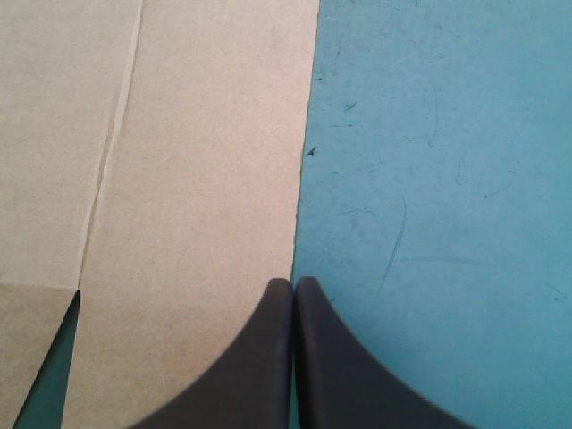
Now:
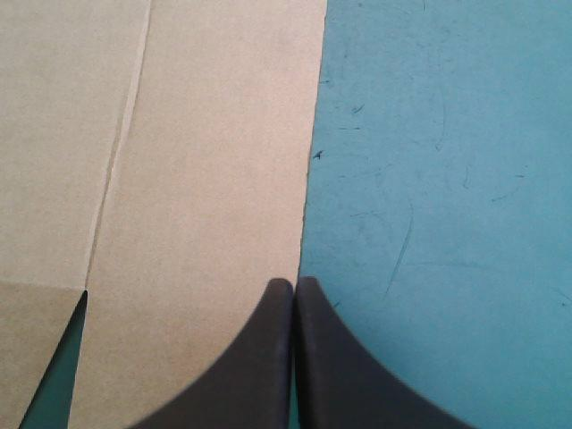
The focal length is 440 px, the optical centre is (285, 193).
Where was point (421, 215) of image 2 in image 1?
[414, 212]
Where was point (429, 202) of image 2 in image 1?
[422, 198]
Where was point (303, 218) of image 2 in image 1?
[296, 215]
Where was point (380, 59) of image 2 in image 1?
[372, 56]
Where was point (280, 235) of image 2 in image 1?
[273, 233]
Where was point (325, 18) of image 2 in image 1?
[317, 15]
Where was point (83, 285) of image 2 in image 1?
[76, 285]
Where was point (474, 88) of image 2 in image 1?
[466, 84]
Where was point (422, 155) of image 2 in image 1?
[415, 151]
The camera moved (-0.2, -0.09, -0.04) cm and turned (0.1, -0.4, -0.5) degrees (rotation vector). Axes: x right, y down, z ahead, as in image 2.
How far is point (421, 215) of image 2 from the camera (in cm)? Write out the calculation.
In image 1: (414, 212)
Lens distortion: small
Corrected for the turn = (414, 212) rotated by (-0.1, 0.4, 0.5) degrees = (417, 214)
Parallax in x = 417 - 421 = -4 px, too small to triangulate
Depth by eye ≈ 22.0 cm
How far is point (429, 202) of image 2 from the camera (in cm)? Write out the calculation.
In image 1: (422, 198)
Lens distortion: small
Corrected for the turn = (422, 198) rotated by (-0.1, 0.4, 0.5) degrees = (425, 200)
Parallax in x = 425 - 429 = -4 px, too small to triangulate
Depth by eye ≈ 22.1 cm
